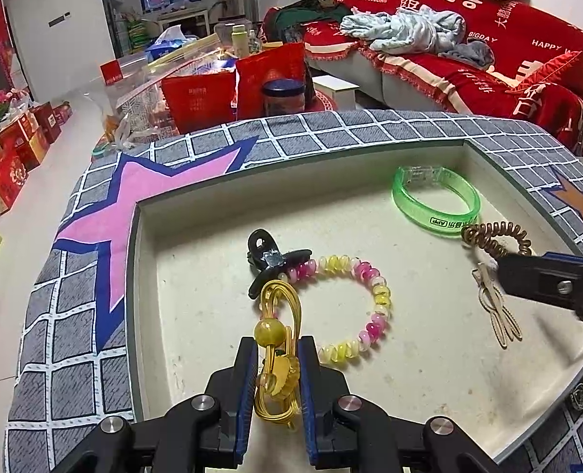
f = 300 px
Depth estimate for the spot at (57, 217), please. Spell it out. Answer: one thousand one hundred thirty-nine millimetres
depth of the spot at (482, 428)
Spell it out. Answer: one hundred five millimetres
So which is further, the spot at (200, 174) or the spot at (428, 289)? Answer: the spot at (200, 174)
Between the spot at (57, 217) and the spot at (200, 174), how far is it? Spell it out. Answer: one thousand three hundred seventy-four millimetres
Is distance camera to the spot at (251, 256) smaller than 100 millimetres? Answer: no
Estimate the distance from the camera to the spot at (382, 392). Spell it out. Answer: one hundred twenty-four millimetres
